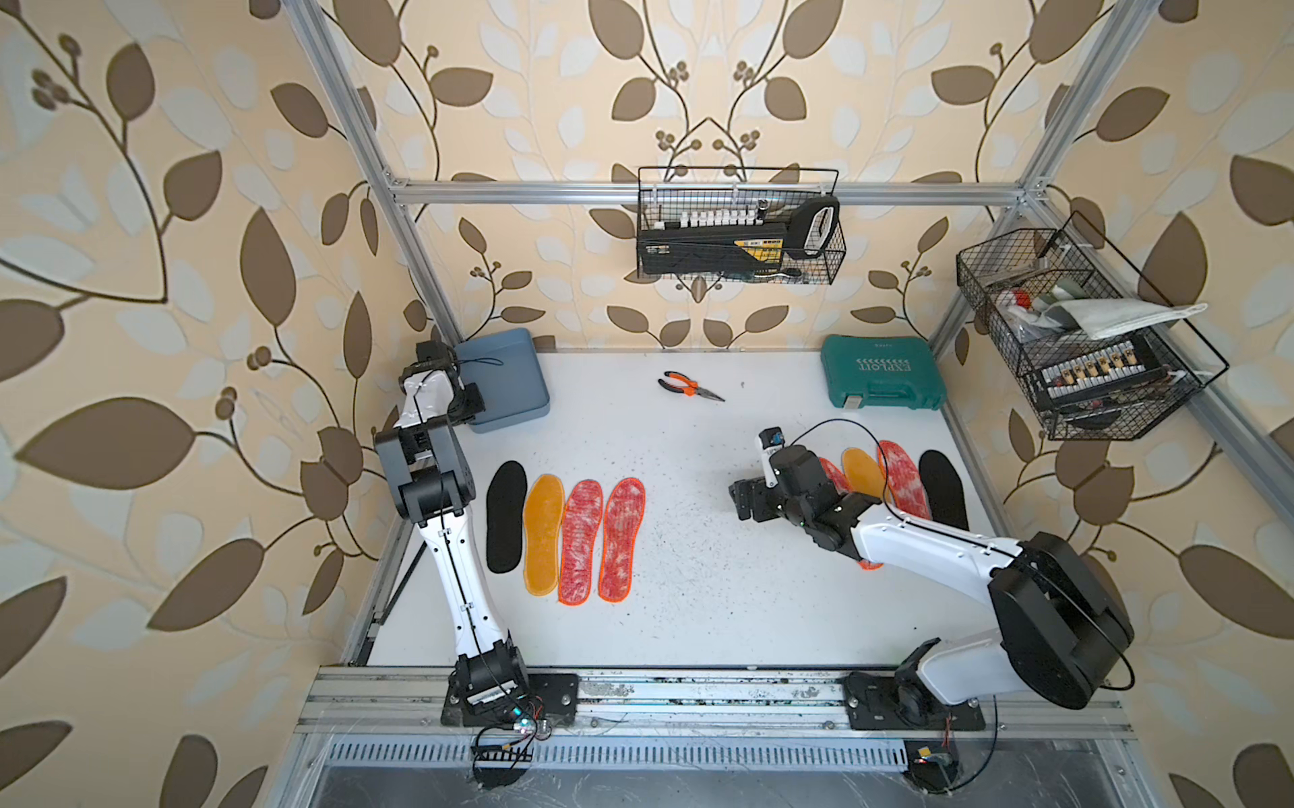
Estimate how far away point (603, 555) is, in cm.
90.2
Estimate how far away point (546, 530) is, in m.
0.933
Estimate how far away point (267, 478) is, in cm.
67.7
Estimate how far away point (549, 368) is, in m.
1.236
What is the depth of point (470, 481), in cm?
70.1
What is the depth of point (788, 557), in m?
0.905
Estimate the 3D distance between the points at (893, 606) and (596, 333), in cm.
85.0
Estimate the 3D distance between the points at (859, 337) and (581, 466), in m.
0.722
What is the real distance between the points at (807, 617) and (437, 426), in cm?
66.1
